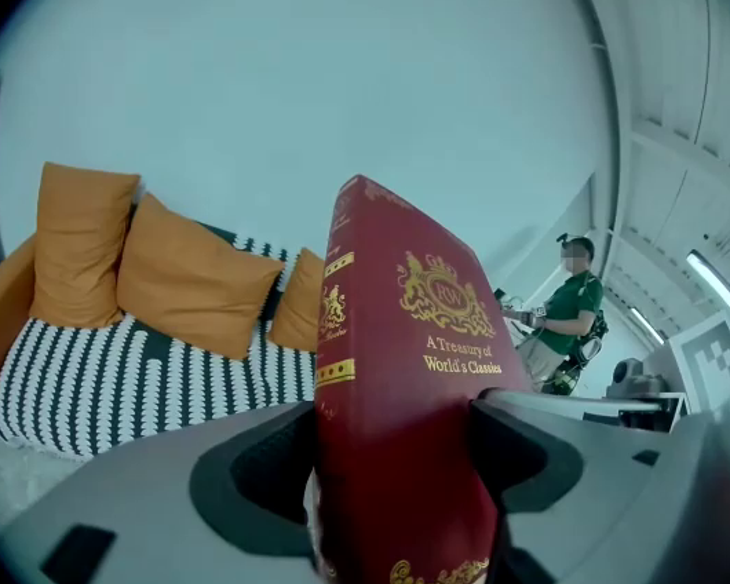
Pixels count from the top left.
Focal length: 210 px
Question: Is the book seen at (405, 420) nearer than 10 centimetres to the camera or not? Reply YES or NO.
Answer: YES

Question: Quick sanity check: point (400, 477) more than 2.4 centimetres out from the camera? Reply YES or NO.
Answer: YES

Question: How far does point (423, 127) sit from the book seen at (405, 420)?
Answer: Looks like 91.5 centimetres.

